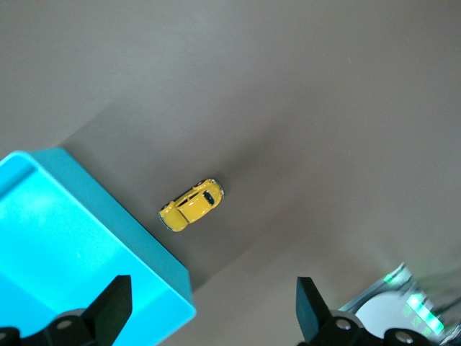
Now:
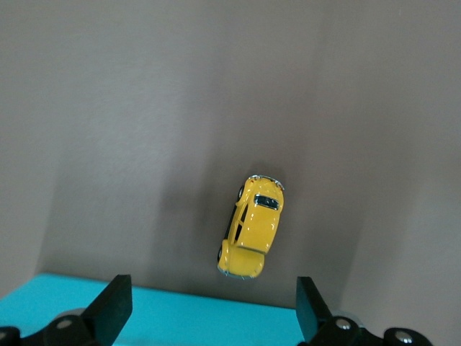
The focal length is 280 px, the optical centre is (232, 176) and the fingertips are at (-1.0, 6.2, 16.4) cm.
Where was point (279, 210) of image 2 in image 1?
[212, 206]
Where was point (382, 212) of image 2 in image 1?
[266, 245]
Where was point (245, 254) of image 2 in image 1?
[178, 216]
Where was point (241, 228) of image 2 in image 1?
[186, 202]
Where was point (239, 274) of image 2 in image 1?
[167, 224]
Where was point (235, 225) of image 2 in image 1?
[184, 198]
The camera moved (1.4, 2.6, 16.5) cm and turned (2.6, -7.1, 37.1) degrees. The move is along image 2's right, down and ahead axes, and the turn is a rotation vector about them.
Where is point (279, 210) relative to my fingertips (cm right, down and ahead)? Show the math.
Match in image 1: (212, 206)
Lens distortion: small
Without the rotation = (212, 206) rotated by (-2.6, 7.1, -37.1) degrees = (271, 213)
Parallax in x = 271 − 279 = -8 px, too small to triangulate
Estimated depth ≈ 27.1 cm
Right of the camera = (x − centre x) × depth ÷ focal length = (279 − 232) × 27.1 ÷ 280 = 4.5 cm
Down from the camera = (y − centre y) × depth ÷ focal length = (210 − 176) × 27.1 ÷ 280 = 3.3 cm
Offset = (right, down, depth) − fingertips = (4.5, 3.3, 27.1) − (-1.0, 6.2, 16.4) = (5.5, -2.9, 10.7) cm
Between the fingers? no
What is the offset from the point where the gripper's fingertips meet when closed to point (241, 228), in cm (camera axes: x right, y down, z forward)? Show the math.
Match in image 1: (186, 202)
Lens distortion: small
Without the rotation = (186, 202) rotated by (-2.6, 7.1, -37.1) degrees = (247, 225)
Parallax in x = 247 − 241 = 6 px, too small to triangulate
Estimated depth ≈ 26.6 cm
Right of the camera = (x − centre x) × depth ÷ focal length = (241 − 232) × 26.6 ÷ 280 = 0.9 cm
Down from the camera = (y − centre y) × depth ÷ focal length = (228 − 176) × 26.6 ÷ 280 = 4.9 cm
Offset = (right, down, depth) − fingertips = (0.9, 4.9, 26.6) − (-1.0, 6.2, 16.4) = (1.9, -1.3, 10.2) cm
Between the fingers? no
